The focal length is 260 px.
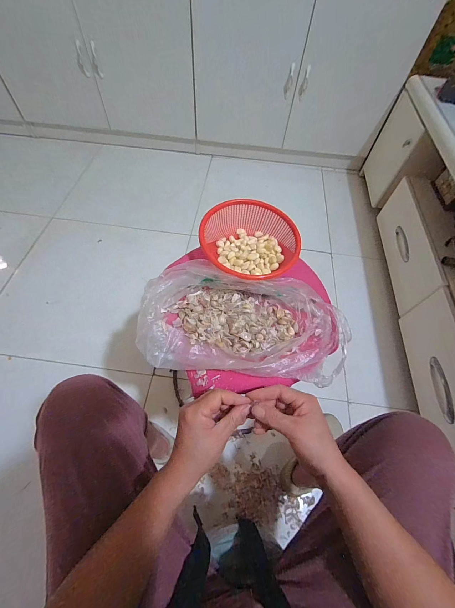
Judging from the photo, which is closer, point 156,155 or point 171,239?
point 171,239

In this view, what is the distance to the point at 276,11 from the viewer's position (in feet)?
3.01

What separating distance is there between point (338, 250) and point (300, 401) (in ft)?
3.07

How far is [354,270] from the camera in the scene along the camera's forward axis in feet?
3.47

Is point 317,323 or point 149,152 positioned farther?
point 149,152

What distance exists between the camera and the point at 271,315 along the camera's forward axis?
41.5 centimetres

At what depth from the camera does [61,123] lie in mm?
1220

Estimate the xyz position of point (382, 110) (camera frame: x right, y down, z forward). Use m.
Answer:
(0.703, -0.874, 1.181)

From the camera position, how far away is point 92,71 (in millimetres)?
1057

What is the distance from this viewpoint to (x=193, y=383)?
14.78 inches

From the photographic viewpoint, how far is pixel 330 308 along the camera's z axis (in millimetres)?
409

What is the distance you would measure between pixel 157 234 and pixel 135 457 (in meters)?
0.93

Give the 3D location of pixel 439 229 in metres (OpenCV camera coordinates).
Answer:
(0.697, -0.245, 0.855)

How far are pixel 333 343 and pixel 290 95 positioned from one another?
117.3 cm

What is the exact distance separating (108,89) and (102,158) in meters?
0.27

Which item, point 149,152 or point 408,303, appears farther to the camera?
point 149,152

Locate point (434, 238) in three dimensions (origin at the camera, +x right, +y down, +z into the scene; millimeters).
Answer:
(659, -208, 828)

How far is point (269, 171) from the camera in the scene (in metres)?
1.39

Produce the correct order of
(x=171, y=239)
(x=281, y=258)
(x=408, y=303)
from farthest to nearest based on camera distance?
1. (x=171, y=239)
2. (x=408, y=303)
3. (x=281, y=258)

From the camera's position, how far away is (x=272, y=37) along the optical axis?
0.97 m

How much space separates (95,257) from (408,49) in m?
1.45

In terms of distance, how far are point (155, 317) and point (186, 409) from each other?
5.04 inches

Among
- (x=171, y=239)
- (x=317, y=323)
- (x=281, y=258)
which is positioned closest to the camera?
(x=317, y=323)
